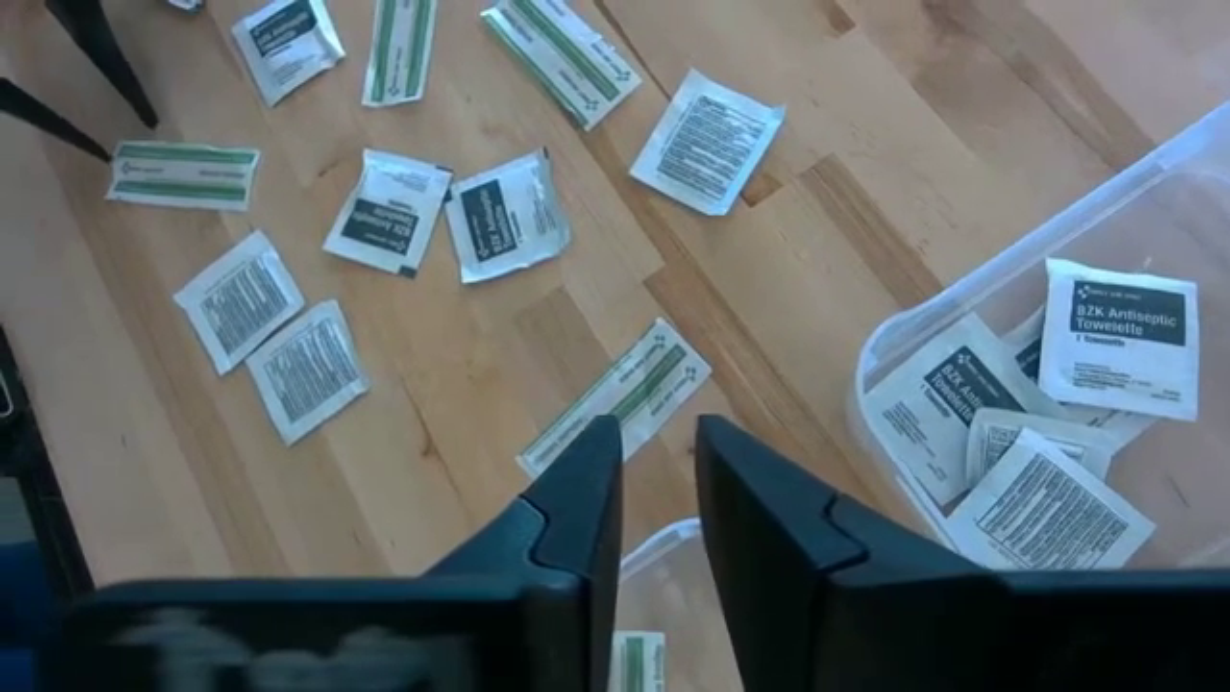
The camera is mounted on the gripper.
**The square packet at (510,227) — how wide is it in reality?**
5.3 cm

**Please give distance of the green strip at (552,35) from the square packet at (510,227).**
9.9 cm

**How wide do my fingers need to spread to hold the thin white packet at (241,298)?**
5.7 cm

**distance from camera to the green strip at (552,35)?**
30.5 cm

